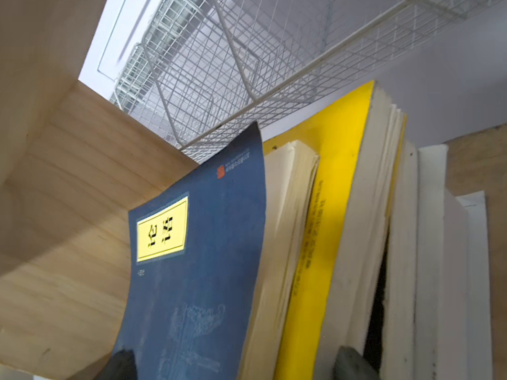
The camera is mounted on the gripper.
Measured from the gripper's fingertips, which is farther: the yellow book seen at column 330, row 131 or the yellow label seen at column 162, row 228?
=> the yellow label
Which lateral side of the fingertips, as seen in the photo, is the navy book seen at column 197, row 228 on?
=> left
Down or up: in the picture, where is the yellow book seen at column 330, row 131 compared with the navy book seen at column 197, row 228?
=> up
